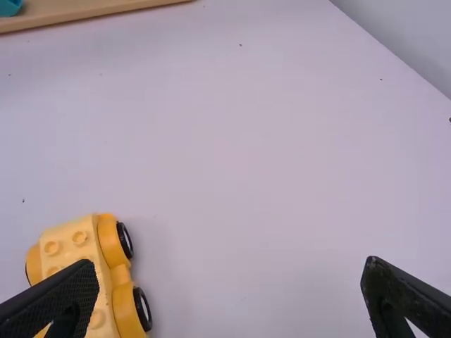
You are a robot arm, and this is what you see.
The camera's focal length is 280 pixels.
In inches, how far is the black wheel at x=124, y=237 from the fingertips along x, y and z, given camera axes x forward, y left, z up? Positive values mean it lies in that axis's positive direction from the fingertips. [3.4, 2.7, -0.3]
